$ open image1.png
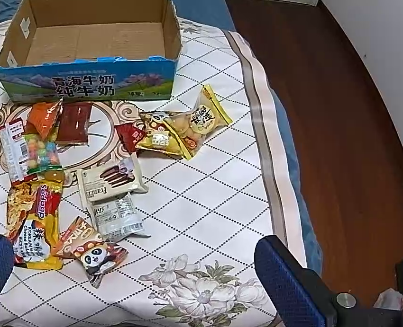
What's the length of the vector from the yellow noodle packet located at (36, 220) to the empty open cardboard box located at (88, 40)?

45.1 cm

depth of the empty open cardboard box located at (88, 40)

63.6 cm

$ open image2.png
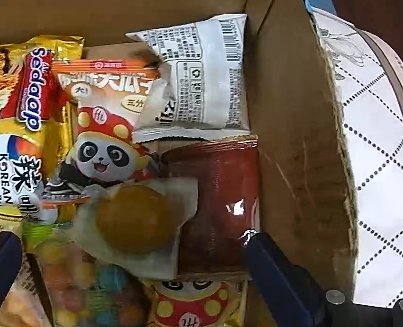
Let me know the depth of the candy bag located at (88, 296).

16.7 cm

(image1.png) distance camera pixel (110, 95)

56.6 cm

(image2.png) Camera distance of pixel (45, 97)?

17.8 cm

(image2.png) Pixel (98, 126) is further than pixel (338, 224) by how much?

6.6 cm

